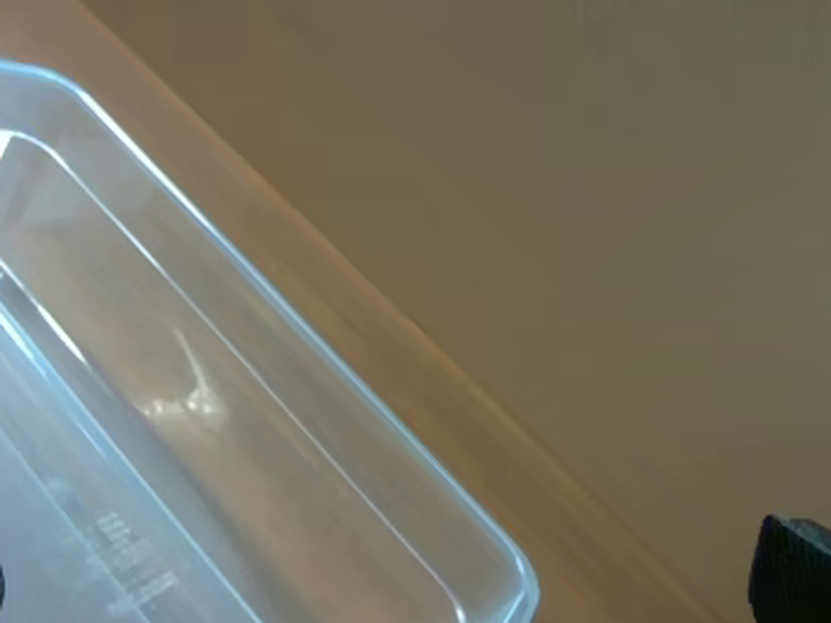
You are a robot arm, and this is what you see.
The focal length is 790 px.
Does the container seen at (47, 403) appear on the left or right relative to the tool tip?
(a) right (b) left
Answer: (b)
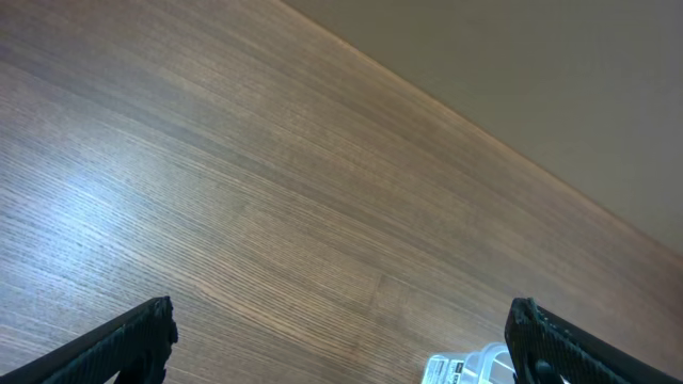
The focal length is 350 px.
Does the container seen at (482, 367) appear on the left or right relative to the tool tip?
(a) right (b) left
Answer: (a)
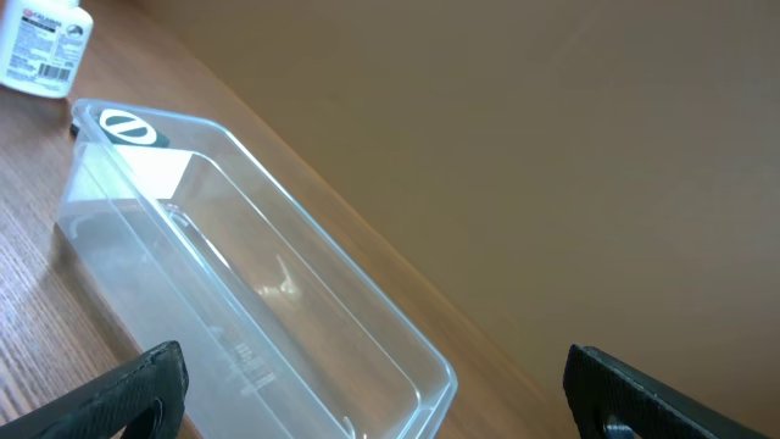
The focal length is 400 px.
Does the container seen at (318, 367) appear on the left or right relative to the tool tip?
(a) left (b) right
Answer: (a)
